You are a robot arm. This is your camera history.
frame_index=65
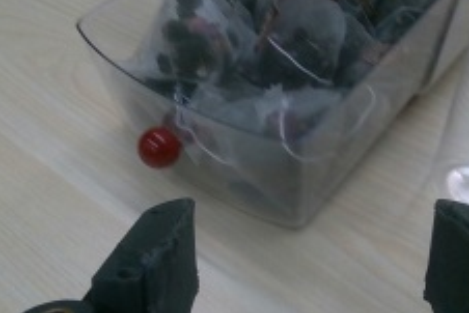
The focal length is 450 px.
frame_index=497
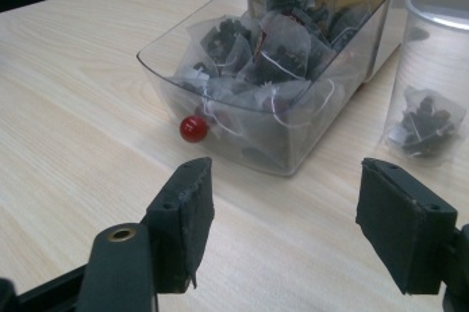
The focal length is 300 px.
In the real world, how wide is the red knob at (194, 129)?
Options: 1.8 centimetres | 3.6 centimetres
1.8 centimetres

